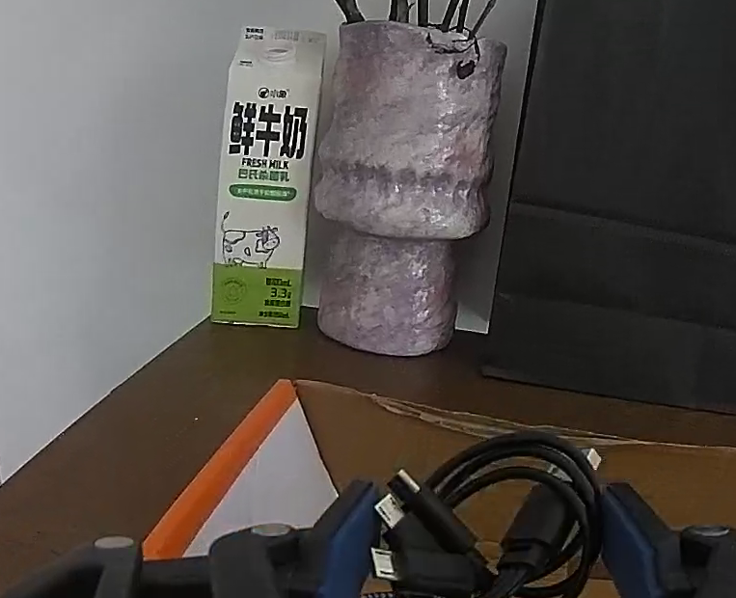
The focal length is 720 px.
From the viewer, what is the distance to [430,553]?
146 millimetres

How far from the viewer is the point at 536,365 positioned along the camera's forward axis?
0.513m

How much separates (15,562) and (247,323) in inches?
12.67

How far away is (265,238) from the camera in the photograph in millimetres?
557

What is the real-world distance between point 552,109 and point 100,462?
0.364m

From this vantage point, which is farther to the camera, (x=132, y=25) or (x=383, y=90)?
(x=132, y=25)

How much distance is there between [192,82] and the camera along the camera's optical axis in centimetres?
63.4

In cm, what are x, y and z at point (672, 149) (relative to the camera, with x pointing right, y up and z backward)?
(20.9, 10.6, -46.3)

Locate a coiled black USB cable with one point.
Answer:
(500,526)

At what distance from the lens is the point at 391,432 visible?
0.304m

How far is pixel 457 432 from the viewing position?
0.976ft

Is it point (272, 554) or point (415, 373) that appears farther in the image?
point (415, 373)

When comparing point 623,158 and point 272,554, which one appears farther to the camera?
point 623,158

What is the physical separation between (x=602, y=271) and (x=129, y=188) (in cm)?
44.9

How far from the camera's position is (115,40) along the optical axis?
2.100 feet

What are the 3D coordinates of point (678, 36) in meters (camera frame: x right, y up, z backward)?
(0.212, 0.188, -0.449)

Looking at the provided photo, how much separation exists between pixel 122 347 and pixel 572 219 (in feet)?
1.559

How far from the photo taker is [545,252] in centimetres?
49.5
